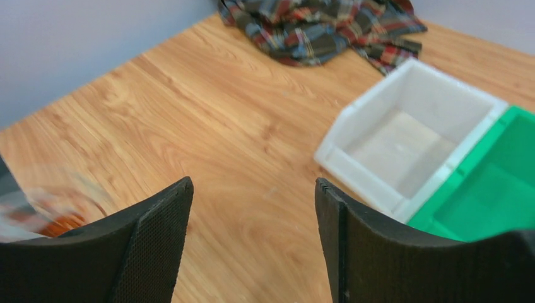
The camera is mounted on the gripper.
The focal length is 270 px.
If I flick the white plastic bin at (404, 134) sideways toward whichever left-or-right border of the image is closest, does it go left or right?
A) right
B) left
-> A
Suppose a robot drags the white plastic bin at (404, 134) a little to the right. Relative to the image, is that toward the centre or away from the centre?
A) away from the centre
B) toward the centre
-> A
